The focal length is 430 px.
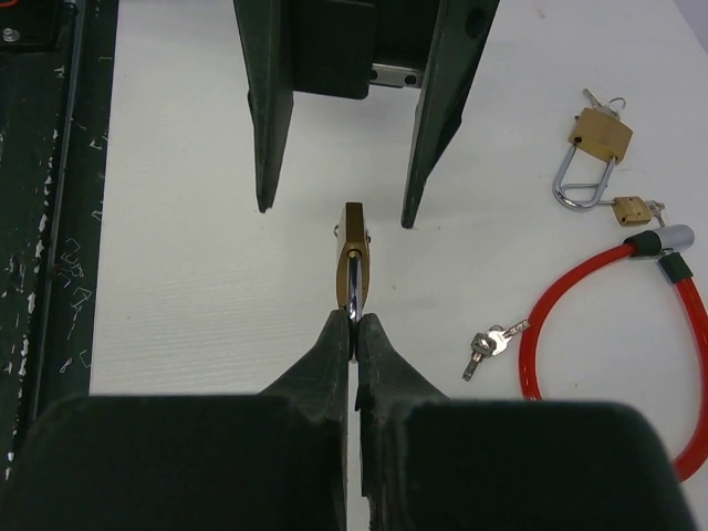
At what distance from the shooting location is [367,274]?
163 millimetres

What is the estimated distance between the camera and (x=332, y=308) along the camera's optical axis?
354mm

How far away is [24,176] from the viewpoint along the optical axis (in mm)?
370

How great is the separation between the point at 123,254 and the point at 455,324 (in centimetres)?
28.0

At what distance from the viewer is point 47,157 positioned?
380 mm

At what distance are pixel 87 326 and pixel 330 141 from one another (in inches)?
10.49

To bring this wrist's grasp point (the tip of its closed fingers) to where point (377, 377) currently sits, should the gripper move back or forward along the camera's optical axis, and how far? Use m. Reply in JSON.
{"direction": "back", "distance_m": 0.059}

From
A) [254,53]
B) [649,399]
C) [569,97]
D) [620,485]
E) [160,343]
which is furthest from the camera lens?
[569,97]

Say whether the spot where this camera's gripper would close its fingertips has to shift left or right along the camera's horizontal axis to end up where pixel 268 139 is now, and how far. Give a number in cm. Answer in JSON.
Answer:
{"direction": "left", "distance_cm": 3.5}

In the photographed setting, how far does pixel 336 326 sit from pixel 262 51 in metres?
0.11

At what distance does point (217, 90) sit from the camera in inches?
16.98

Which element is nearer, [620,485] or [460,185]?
[620,485]

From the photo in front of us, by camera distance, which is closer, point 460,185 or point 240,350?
point 240,350

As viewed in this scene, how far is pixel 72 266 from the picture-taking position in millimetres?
362

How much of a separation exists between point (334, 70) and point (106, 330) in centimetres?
25.9

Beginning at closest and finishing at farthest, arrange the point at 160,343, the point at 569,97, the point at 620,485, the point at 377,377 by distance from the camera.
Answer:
the point at 620,485
the point at 377,377
the point at 160,343
the point at 569,97

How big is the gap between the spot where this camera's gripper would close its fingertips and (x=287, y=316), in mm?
207

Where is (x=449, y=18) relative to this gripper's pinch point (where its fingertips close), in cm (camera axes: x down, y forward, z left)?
(-11.1, 0.8, -3.4)

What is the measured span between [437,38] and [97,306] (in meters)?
0.31

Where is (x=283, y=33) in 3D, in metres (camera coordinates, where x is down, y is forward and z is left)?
(-0.096, 0.174, 0.030)

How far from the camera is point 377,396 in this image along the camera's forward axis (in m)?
0.08

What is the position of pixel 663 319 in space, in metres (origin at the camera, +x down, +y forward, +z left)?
(0.043, 0.382, -0.273)

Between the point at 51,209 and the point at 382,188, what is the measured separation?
0.950ft

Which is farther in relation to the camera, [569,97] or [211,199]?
[569,97]

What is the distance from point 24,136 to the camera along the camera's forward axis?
15.17 inches

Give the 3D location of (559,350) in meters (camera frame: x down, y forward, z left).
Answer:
(0.067, 0.361, -0.169)

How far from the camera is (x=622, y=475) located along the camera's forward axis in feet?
0.10
